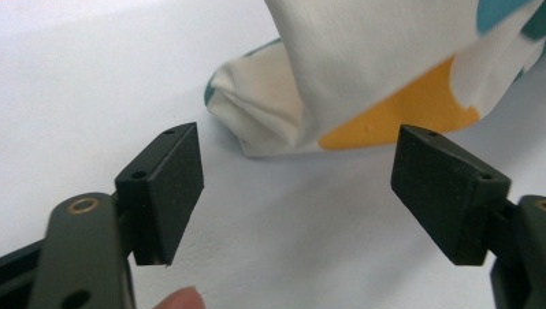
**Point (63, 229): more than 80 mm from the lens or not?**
no

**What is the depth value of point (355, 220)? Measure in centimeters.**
18.3

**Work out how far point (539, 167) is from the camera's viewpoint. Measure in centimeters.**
21.6

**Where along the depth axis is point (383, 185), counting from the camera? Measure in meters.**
0.200

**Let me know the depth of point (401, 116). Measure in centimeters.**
17.4

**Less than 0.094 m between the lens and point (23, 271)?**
yes

